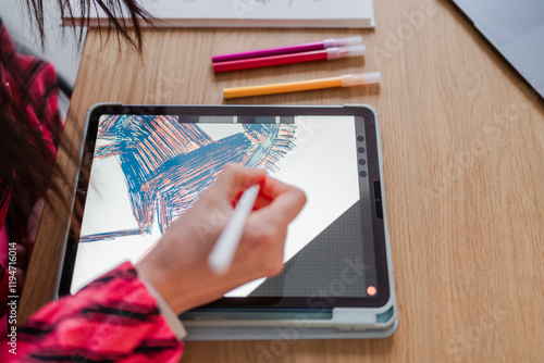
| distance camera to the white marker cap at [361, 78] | 0.46 m |
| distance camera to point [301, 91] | 0.46 m |
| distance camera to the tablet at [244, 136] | 0.43 m |
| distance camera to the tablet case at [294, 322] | 0.37 m |
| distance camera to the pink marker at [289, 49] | 0.47 m |
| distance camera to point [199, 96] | 0.46 m |
